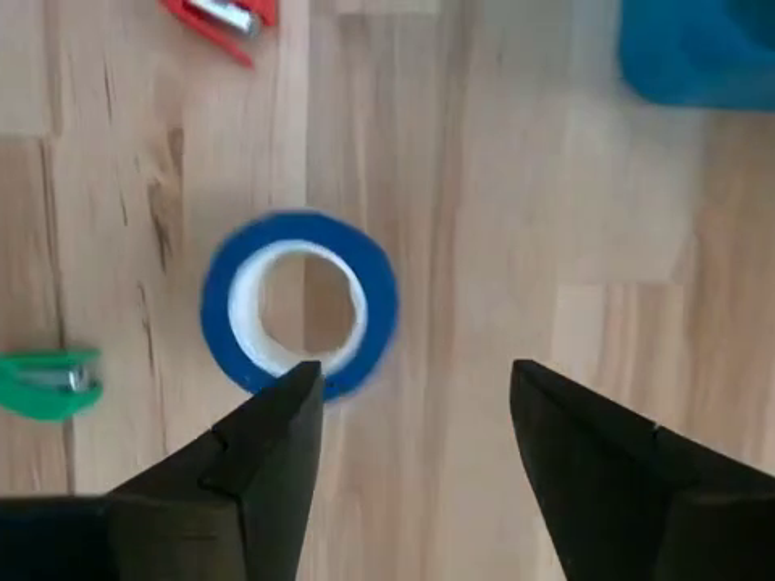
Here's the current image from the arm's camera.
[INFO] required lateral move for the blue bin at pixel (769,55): right
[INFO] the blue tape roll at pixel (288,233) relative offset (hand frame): left by 3.7cm, up by 1.6cm and forward by 6.0cm
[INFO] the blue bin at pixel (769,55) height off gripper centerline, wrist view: up by 6.4cm
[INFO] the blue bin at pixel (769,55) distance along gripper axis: 2.3cm
